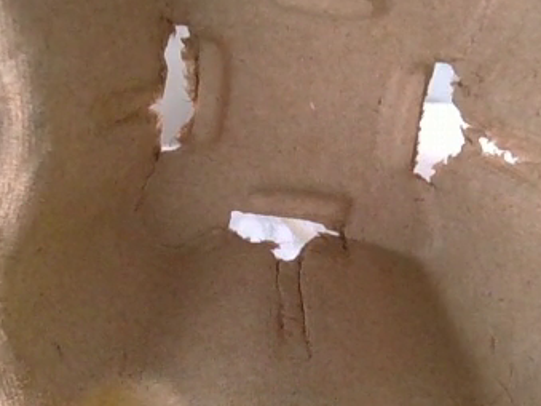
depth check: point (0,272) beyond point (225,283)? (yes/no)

no

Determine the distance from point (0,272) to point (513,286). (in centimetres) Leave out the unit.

7.5

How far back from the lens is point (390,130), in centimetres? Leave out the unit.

11.0

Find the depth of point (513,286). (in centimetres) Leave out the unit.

9.9

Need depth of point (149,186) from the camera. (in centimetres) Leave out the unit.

10.9

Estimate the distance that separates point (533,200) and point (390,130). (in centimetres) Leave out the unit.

2.7

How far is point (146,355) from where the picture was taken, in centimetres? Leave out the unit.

9.6

